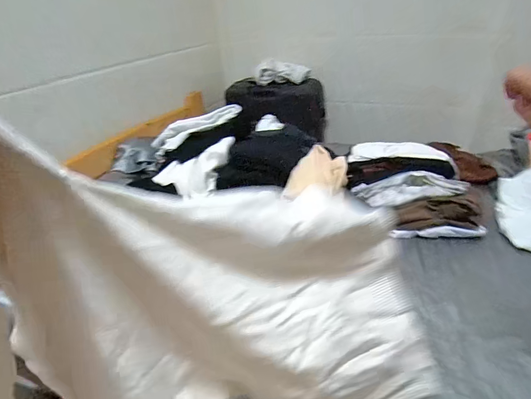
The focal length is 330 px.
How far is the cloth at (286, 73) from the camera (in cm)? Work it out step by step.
Edges: (255, 72), (310, 71)
Actual size ≈ 26.6 cm
Size in the image = sqrt((310 - 255)^2 + (72 - 71)^2) = 55 px
Distance = focal length * actual size / size in the image = 330 * 26.6 / 55 = 159.6 cm
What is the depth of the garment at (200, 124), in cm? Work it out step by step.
Edges: (152, 147), (234, 104)
Actual size ≈ 31.8 cm
Size in the image = sqrt((234 - 152)^2 + (147 - 104)^2) = 93 px
Distance = focal length * actual size / size in the image = 330 * 31.8 / 93 = 112.8 cm
